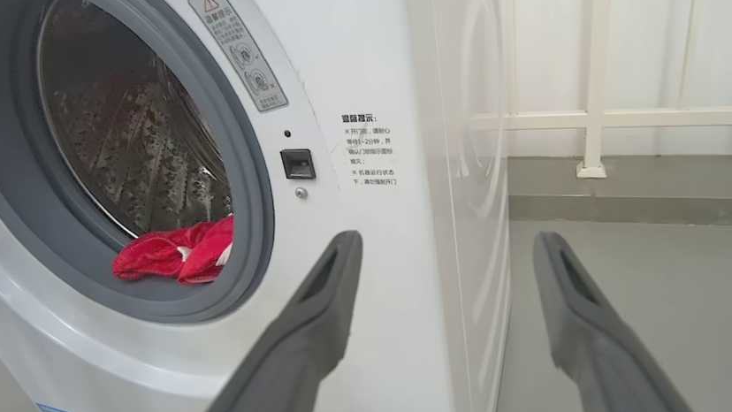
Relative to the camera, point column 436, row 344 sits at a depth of 30.8 centimetres.
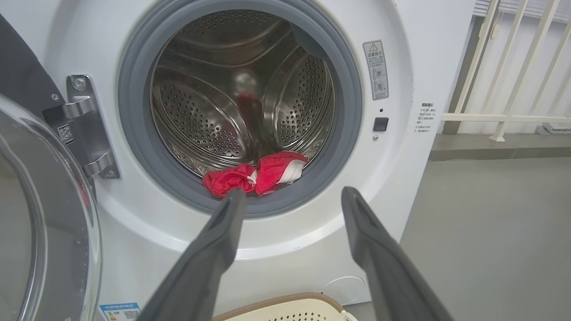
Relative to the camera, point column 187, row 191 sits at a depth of 37.5 centimetres.
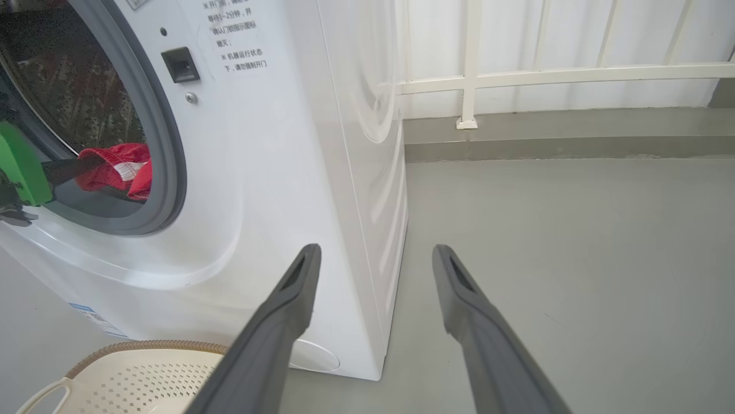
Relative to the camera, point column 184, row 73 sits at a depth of 19.0 centimetres.
